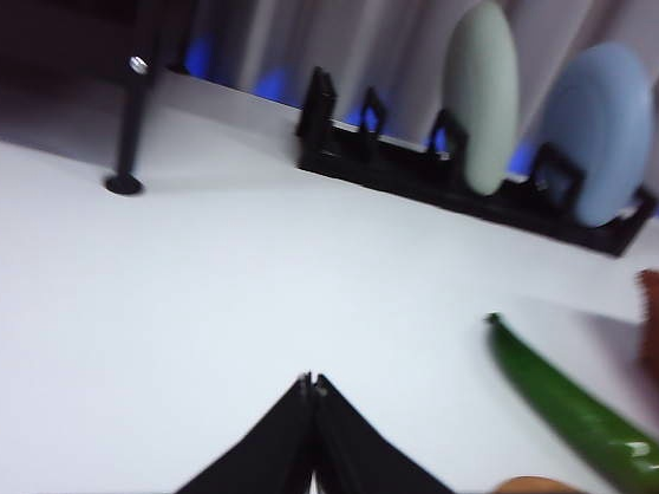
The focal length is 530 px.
Question: How far apart sideways are the gripper tips and the cucumber near (575, 408), and in what direction?
Answer: right: 0.157 metres

Question: What is the depth gap between the gripper fingertips and the cucumber near (575, 408), along the approach direction only?
Answer: 0.161 metres

Question: camera view, up or down, to get the fingers pointed at the cucumber near (575, 408)
Answer: down

